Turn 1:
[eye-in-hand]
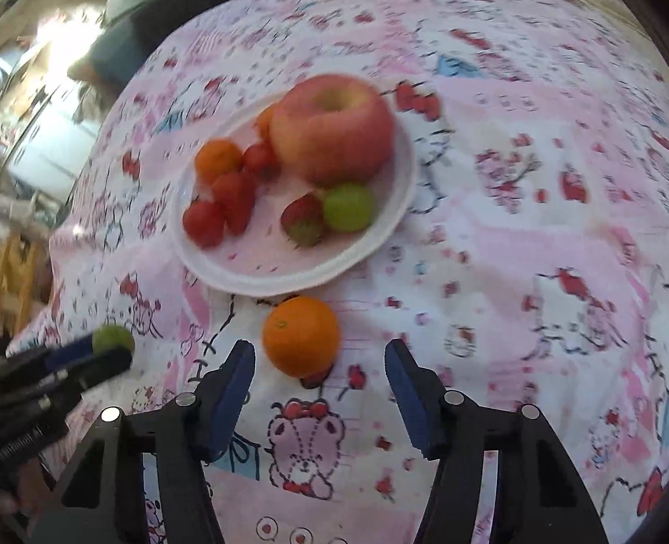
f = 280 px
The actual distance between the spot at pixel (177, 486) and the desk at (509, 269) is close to 172 mm.
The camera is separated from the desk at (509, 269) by 134 mm.
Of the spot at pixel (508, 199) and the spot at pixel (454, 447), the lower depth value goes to the spot at pixel (454, 447).
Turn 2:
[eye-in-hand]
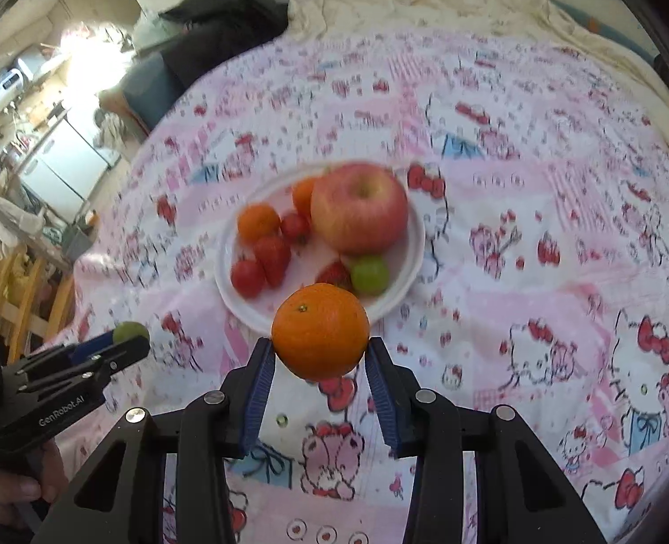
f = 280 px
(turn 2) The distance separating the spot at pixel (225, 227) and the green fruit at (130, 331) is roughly 147 mm.
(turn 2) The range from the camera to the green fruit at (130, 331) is 165 mm.
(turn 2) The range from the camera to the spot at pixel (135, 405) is 206 mm.
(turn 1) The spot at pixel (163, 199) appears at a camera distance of 237 mm.
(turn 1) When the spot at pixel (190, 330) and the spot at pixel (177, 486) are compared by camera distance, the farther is the spot at pixel (190, 330).
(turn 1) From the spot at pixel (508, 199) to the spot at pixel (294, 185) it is 160 mm.
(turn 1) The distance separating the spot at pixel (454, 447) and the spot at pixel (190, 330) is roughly 191 mm.
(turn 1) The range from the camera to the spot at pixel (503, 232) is 146 mm.
